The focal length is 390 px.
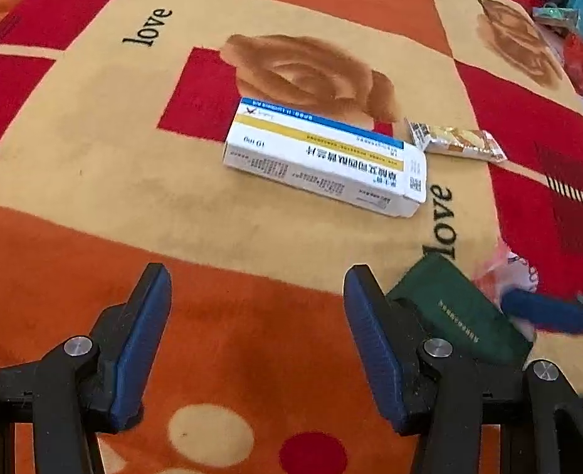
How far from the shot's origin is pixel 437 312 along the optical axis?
193mm

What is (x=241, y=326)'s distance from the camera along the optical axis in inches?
7.42

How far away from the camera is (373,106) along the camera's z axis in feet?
0.90

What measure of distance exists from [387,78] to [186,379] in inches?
10.40

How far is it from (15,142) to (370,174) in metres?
0.23

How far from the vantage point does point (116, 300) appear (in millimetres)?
178

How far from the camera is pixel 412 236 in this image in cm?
23.3

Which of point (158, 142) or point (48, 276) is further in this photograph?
point (158, 142)

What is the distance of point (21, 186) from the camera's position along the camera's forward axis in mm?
187

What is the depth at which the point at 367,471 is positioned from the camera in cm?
16.9

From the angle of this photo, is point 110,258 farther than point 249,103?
No

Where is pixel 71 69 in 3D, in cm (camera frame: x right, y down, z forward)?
(-16.1, -11.9, 23.0)

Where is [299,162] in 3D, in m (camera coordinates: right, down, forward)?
(0.005, -0.042, 0.214)

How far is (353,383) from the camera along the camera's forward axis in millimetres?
188

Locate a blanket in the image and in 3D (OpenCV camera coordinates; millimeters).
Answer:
[61,210], at (-128, -11, 189)

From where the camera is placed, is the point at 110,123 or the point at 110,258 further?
the point at 110,123

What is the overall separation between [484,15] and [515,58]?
86mm

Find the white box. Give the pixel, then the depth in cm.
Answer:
[325,163], 21.8 cm

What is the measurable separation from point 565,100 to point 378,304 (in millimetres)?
452
